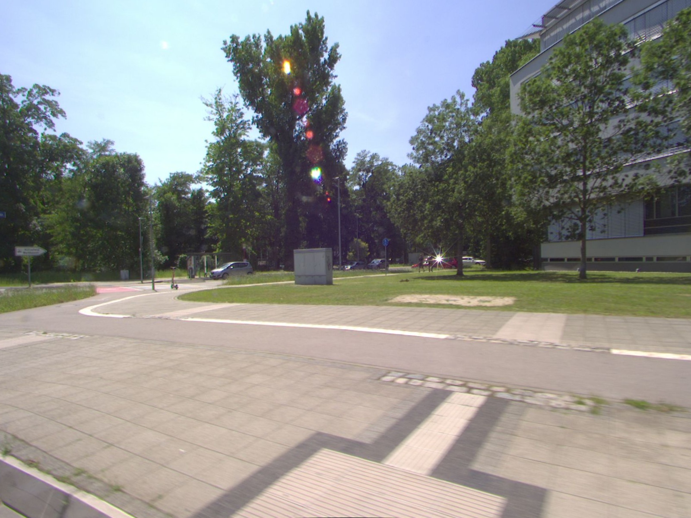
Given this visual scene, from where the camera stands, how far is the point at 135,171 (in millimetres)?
43166

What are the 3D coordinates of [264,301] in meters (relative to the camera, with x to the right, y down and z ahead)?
(-2.35, 1.17, 12.32)

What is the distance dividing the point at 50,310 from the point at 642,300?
15.7 m

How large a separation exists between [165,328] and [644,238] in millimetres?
27715

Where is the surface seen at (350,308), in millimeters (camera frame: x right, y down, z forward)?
(110, 1121, 9863)

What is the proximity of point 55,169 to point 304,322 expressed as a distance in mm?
47279

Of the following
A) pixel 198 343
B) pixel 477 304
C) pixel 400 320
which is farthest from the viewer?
pixel 477 304

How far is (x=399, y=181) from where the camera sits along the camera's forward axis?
27731 mm

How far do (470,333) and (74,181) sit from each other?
48759 mm

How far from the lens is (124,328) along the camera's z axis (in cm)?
835

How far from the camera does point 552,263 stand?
3258cm

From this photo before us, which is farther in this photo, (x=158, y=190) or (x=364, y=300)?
(x=158, y=190)

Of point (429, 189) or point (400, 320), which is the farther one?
point (429, 189)

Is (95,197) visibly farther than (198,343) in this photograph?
Yes

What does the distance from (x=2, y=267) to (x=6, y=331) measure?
41.7m

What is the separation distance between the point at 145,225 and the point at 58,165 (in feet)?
40.1

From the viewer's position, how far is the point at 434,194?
26.8m

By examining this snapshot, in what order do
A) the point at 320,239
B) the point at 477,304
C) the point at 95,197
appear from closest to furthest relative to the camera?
the point at 477,304, the point at 95,197, the point at 320,239

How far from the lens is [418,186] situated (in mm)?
27243

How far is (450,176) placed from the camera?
87.6 feet

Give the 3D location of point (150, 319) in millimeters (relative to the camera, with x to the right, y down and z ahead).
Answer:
(-4366, 1304, 9491)

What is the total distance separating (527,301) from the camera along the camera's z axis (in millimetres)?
10060

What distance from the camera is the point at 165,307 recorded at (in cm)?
1185
